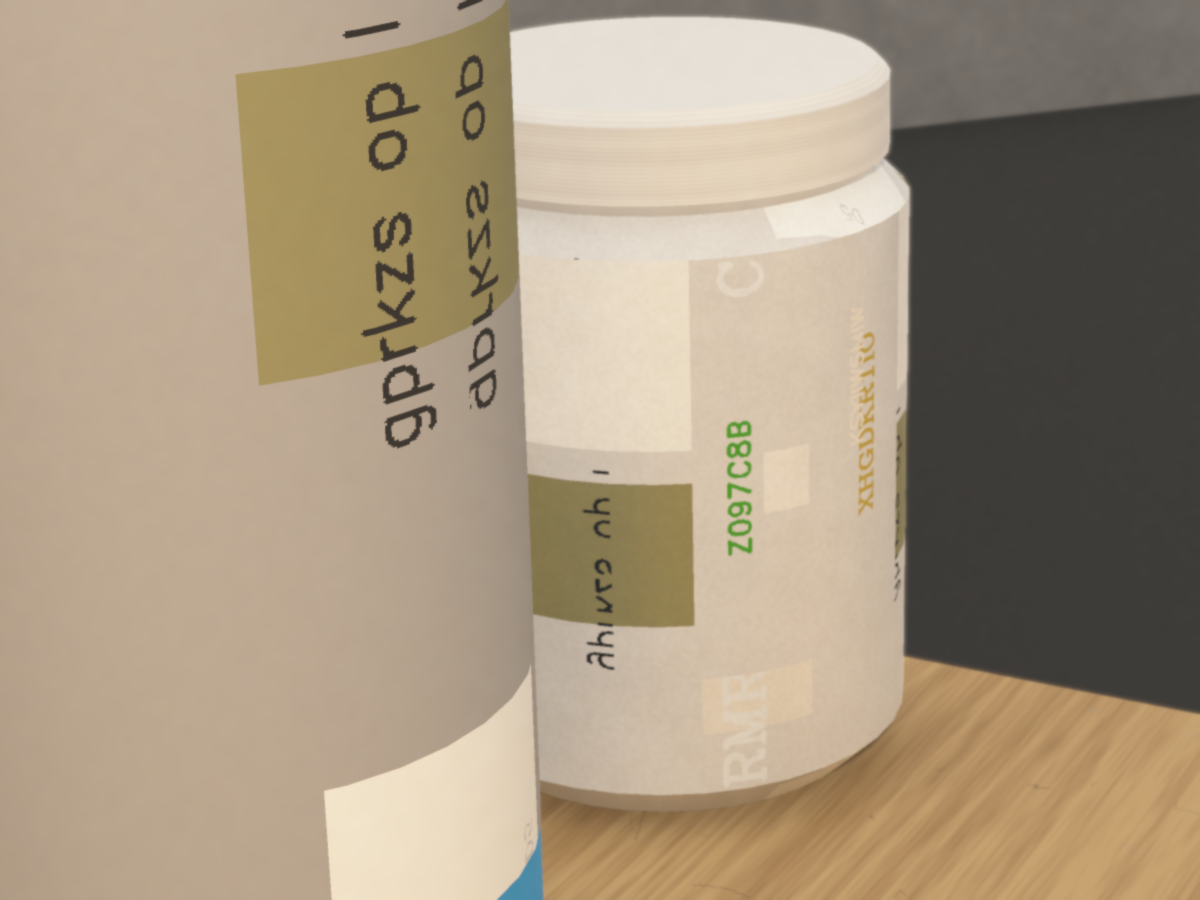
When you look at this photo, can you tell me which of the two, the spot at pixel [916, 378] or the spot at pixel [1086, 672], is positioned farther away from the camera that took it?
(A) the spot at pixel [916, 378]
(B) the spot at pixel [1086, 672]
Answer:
(A) the spot at pixel [916, 378]
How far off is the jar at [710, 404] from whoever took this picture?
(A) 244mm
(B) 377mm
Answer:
(B) 377mm
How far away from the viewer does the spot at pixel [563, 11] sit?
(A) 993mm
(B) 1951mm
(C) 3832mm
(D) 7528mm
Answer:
(C) 3832mm
